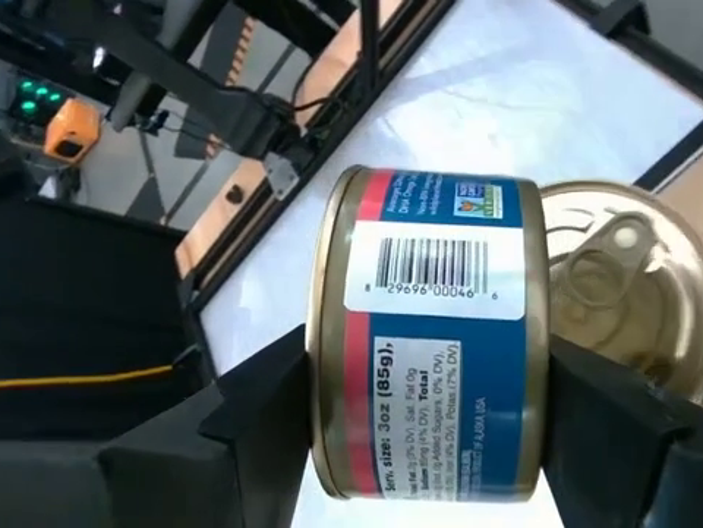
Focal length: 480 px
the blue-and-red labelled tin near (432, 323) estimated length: 7.0 cm
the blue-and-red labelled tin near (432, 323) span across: 4.4 cm
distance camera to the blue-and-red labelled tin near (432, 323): 8.5 cm
